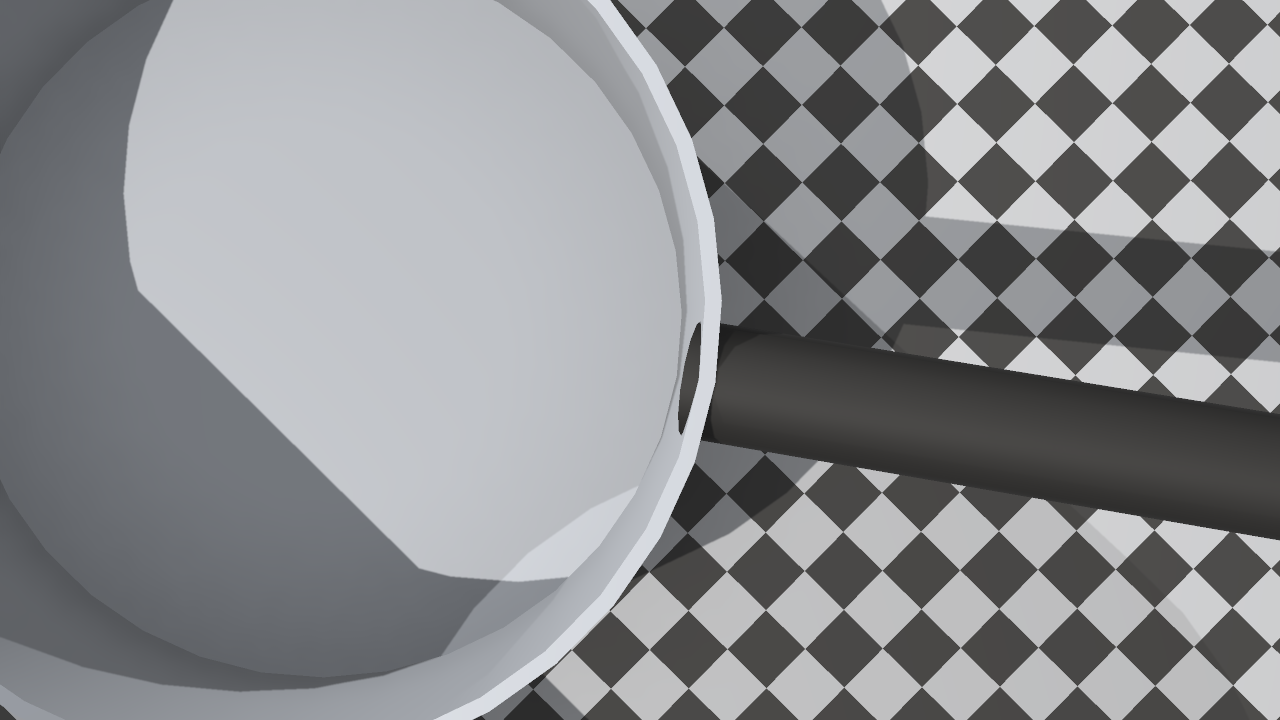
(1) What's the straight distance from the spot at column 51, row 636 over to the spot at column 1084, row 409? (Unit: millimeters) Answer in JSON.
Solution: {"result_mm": 208}
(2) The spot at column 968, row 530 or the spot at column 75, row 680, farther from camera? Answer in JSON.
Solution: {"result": "spot at column 968, row 530"}
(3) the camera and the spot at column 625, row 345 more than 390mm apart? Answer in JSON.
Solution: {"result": true}
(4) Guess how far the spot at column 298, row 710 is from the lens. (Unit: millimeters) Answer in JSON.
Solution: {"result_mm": 457}
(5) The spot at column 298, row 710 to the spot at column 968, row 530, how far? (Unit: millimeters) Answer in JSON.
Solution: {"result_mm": 152}
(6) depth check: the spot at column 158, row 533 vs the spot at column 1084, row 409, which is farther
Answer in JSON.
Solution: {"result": "spot at column 158, row 533"}
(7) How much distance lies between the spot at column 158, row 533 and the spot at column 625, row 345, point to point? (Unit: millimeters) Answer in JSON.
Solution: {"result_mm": 111}
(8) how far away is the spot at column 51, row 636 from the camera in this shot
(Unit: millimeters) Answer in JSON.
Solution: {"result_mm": 452}
